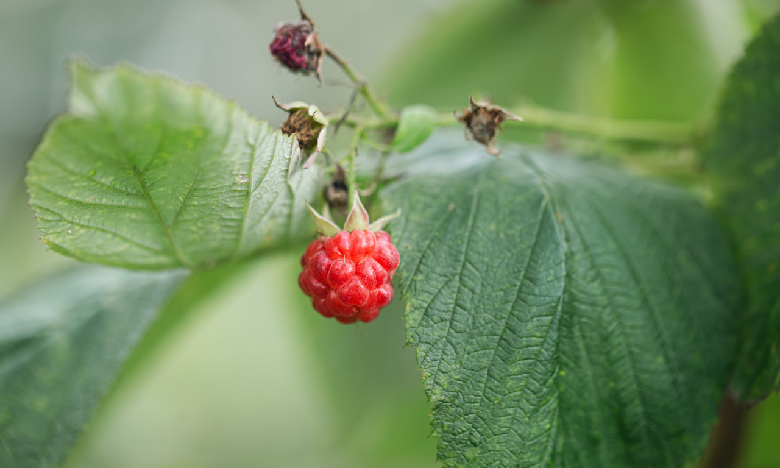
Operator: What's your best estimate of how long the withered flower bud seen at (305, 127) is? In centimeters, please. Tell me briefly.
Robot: 1.2 centimetres end to end.
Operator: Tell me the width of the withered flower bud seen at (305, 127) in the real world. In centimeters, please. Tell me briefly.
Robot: It measures about 0.7 centimetres.
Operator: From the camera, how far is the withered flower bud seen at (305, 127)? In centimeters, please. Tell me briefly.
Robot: 13.4 centimetres.
